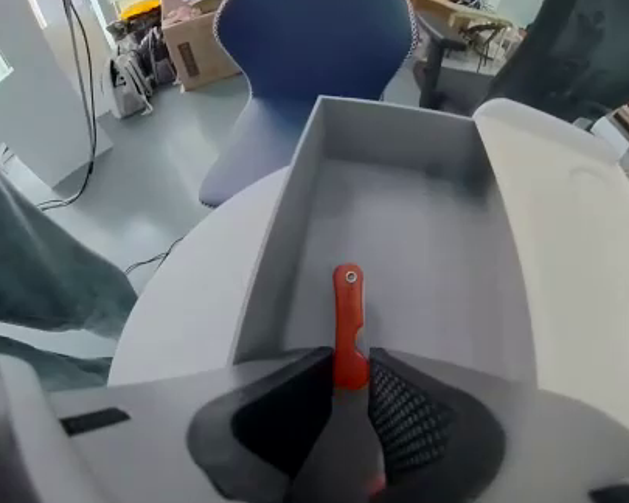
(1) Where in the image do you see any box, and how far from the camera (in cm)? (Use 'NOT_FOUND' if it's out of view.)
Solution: [396, 224], 14.0 cm
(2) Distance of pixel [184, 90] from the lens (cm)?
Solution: Roughly 140.1 cm.
